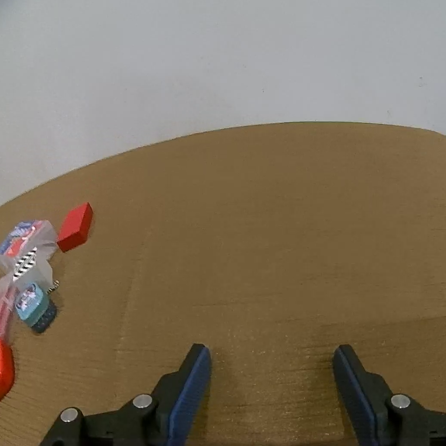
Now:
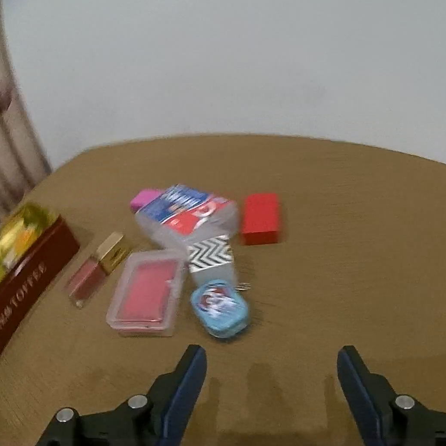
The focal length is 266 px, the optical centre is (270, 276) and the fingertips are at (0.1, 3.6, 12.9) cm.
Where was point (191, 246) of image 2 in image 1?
[16, 263]
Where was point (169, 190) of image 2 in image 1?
[15, 228]
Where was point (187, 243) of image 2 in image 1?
[14, 262]
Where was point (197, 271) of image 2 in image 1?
[16, 280]
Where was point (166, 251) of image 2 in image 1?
[6, 275]
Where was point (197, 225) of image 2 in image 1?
[22, 246]
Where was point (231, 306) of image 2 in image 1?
[33, 298]
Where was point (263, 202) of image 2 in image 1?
[78, 212]
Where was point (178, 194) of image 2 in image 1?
[17, 229]
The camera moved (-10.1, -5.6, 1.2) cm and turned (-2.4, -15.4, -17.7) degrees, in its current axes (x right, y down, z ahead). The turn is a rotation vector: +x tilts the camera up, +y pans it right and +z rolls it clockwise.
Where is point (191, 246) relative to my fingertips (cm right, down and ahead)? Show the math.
Same point in image 1: (16, 263)
Lens distortion: too large to triangulate
Depth ≈ 18.9 cm
Right of the camera ≈ -5.8 cm
Down from the camera ≈ -2.2 cm
Offset = (right, down, depth) - fingertips = (-5.8, -2.2, 18.9) - (0.1, 3.6, 12.9) = (-5.9, -5.8, 6.0) cm
Is that point where the fingertips would close? no
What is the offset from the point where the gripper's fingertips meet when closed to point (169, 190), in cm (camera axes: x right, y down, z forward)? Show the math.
Same point in image 1: (15, 228)
Lens distortion: too large to triangulate
Depth ≈ 23.8 cm
Right of the camera ≈ -9.9 cm
Down from the camera ≈ -8.5 cm
Offset = (right, down, depth) - fingertips = (-9.9, -8.5, 23.8) - (0.1, 3.6, 12.9) = (-10.0, -12.1, 10.9) cm
Is that point where the fingertips would close? no
